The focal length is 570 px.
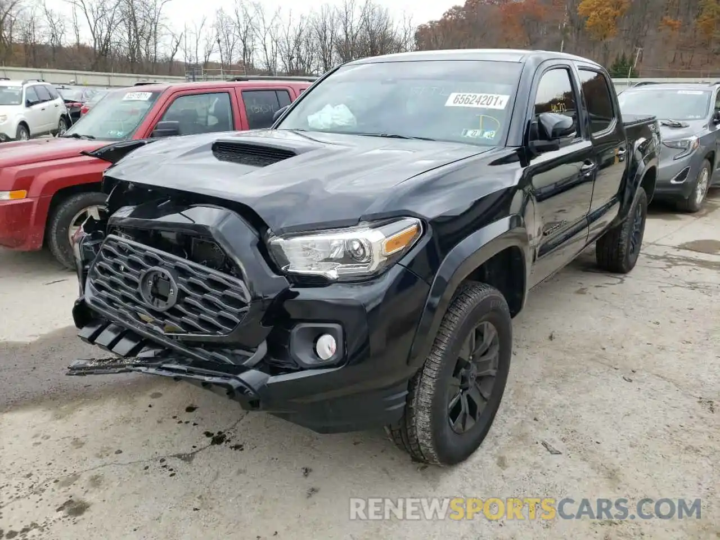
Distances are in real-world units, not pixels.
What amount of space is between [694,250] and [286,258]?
5.79m

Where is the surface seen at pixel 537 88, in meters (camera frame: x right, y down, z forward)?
(1.02, -1.04, 3.24)

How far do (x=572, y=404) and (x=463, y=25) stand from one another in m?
62.3

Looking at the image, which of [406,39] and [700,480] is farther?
[406,39]

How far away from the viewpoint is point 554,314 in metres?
4.48

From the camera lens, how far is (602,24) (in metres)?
65.1

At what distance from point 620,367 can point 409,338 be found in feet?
7.14

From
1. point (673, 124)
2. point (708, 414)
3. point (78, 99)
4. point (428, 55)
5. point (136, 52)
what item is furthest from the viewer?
point (136, 52)

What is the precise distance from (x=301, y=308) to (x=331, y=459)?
3.44 ft

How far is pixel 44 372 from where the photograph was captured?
11.6 ft

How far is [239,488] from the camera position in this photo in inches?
98.6

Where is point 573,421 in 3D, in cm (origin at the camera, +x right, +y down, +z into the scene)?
(114, 81, 302)

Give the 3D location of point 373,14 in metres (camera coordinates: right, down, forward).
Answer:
(0.93, -18.05, 39.94)

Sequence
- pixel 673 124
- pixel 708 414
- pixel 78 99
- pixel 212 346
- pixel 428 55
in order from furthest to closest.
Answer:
pixel 78 99
pixel 673 124
pixel 428 55
pixel 708 414
pixel 212 346

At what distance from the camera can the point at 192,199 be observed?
2.28 m

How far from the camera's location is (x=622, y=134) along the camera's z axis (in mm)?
4535

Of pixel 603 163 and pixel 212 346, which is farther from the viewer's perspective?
pixel 603 163

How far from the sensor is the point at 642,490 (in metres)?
2.50

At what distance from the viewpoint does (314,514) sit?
7.74ft

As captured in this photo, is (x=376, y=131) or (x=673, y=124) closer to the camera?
(x=376, y=131)

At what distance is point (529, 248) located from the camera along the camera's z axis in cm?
293

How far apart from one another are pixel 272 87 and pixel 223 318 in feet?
16.3

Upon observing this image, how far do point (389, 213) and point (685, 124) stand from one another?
7.85m
